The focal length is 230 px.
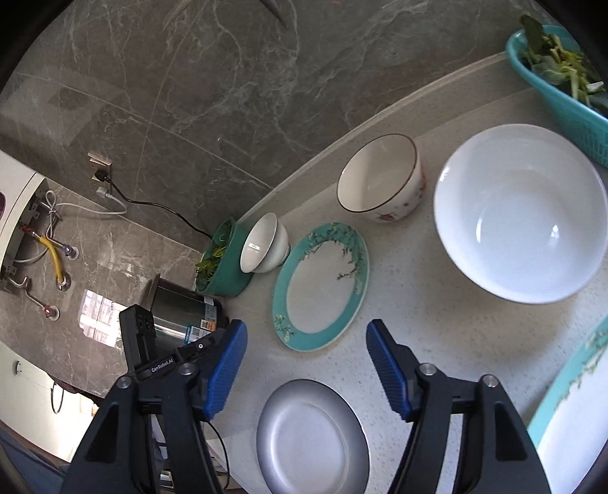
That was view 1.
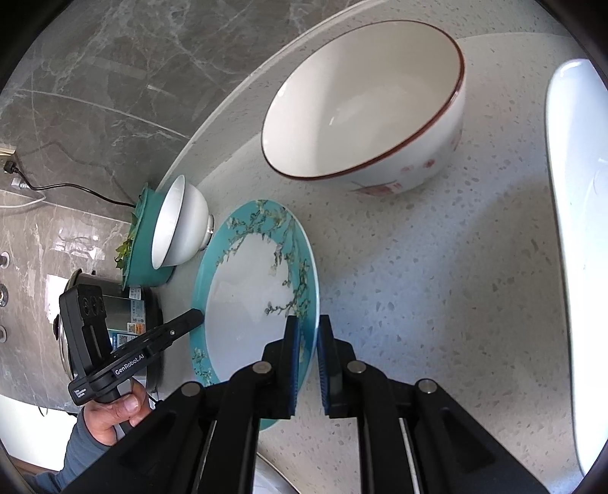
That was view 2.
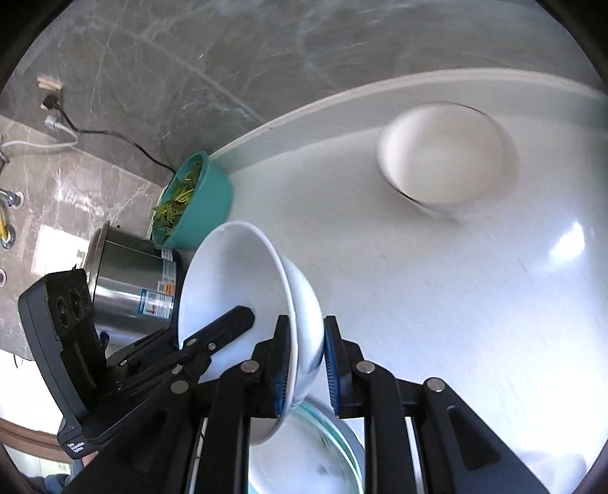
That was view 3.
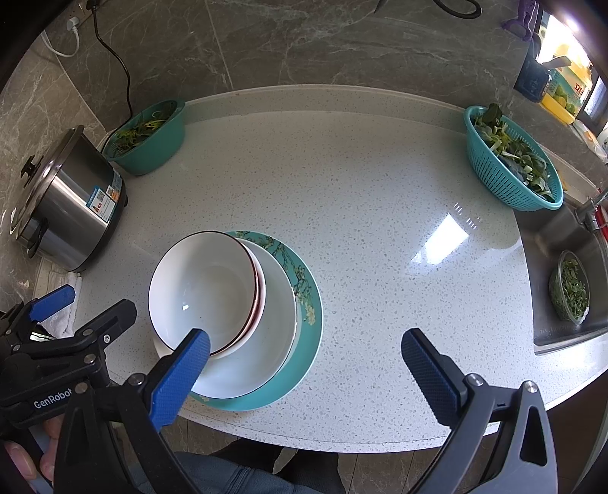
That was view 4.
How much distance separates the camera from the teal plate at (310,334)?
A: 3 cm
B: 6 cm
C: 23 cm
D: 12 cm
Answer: C
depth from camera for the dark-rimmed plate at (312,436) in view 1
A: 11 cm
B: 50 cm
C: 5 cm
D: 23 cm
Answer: D
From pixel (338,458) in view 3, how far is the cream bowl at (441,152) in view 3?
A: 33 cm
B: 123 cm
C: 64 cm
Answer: A
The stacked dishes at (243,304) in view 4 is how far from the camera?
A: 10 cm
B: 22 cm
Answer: B
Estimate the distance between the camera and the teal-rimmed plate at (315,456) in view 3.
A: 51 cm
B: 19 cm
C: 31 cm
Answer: B
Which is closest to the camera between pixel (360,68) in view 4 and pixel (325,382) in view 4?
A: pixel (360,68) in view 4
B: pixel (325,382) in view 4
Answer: B
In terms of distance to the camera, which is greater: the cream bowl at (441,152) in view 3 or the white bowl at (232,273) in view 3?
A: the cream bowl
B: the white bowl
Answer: A
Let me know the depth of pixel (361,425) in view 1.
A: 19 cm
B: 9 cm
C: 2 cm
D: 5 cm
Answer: A
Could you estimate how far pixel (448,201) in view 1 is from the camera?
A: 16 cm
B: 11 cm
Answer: A
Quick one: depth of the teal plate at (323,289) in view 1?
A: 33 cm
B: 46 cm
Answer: A
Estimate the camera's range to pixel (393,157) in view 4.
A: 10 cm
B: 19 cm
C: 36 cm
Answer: C
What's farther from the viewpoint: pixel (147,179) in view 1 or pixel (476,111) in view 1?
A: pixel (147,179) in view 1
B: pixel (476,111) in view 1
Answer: A
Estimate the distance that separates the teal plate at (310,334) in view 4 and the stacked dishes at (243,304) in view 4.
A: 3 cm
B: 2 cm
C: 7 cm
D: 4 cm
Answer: C
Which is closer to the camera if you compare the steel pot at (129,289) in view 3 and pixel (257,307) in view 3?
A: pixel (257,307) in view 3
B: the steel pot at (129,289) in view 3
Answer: A
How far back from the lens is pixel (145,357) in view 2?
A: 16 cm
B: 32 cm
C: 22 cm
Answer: A
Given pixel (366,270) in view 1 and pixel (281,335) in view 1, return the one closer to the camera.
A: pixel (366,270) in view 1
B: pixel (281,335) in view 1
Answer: A
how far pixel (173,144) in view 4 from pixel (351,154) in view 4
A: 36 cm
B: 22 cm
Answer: A
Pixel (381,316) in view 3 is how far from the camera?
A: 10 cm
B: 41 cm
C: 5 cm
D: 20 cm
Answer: D
